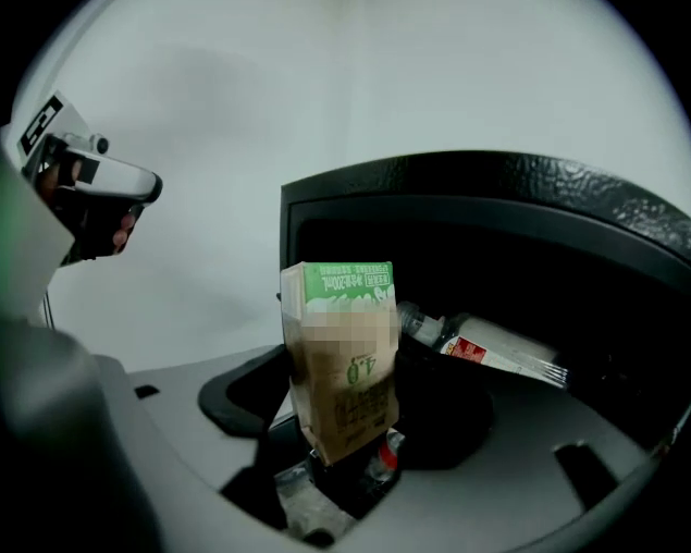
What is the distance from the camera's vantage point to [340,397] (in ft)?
0.222

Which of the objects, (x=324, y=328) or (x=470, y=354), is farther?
(x=470, y=354)

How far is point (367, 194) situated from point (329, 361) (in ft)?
0.288

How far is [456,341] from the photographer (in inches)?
5.32

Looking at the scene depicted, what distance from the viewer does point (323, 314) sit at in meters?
0.068

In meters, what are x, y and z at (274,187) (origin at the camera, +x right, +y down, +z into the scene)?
(-0.214, -0.266, 0.433)

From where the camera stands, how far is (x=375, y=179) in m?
0.080

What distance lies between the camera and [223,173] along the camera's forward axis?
1.056 ft

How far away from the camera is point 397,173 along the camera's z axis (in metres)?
0.072

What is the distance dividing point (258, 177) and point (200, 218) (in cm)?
19.3

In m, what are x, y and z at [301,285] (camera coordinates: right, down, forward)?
(-0.018, 0.004, 0.066)

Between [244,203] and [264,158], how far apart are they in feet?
0.483

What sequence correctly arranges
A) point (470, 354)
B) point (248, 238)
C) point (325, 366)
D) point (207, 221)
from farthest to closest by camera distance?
point (248, 238) → point (207, 221) → point (470, 354) → point (325, 366)

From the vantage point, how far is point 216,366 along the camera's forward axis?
396mm

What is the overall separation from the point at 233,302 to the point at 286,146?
505 mm

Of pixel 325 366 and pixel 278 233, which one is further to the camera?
pixel 278 233

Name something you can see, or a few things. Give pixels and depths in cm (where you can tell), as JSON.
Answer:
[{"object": "small carton", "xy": [338, 355], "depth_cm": 6.8}, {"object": "clear plastic bottle", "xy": [480, 346]}]

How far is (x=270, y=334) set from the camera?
1.762 feet
